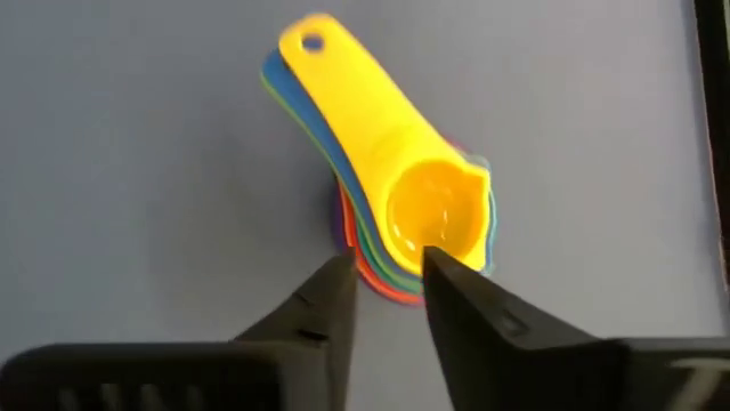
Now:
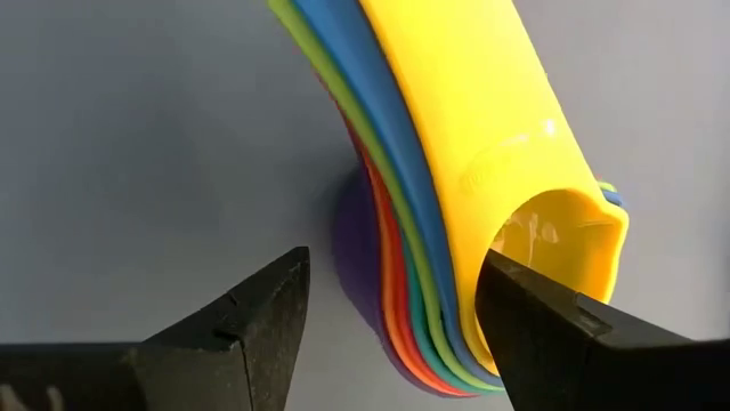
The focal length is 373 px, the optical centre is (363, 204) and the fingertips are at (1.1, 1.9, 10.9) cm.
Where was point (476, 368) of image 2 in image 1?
[400, 270]
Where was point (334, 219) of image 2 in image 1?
[331, 215]
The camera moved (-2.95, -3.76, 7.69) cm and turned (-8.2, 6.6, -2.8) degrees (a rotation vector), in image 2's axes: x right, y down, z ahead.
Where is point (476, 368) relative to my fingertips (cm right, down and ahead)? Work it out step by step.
Match in image 1: (400, 270)
Lens distortion: small
With the camera's turn undone = (400, 270) rotated by (8.2, -6.6, 2.8) degrees = (355, 216)
Shift in y = 216 - 368 = -152 px
Pixels from centre = 216 - 204 = 12 px
Depth = (focal length * move down - pixels from centre * move ahead) / shift = (373 * (-3.76) - 12 * 7.69) / (-152) = (-1402.48 - 92.28) / (-152) = -1494.76 / (-152) = 9.8 cm
Right of the camera = (x - centre x) * depth / focal length = (476 - 363) * 9.8 / 373 = 3.0 cm
Down from the camera = (y - centre y) * depth / focal length = (368 - 204) * 9.8 / 373 = 4.3 cm
From the fingertips = (right, down, depth) - fingertips = (3.0, 4.3, 9.8) - (1.1, 1.9, 10.9) = (1.9, 2.4, -1.1) cm
Between the fingers? no
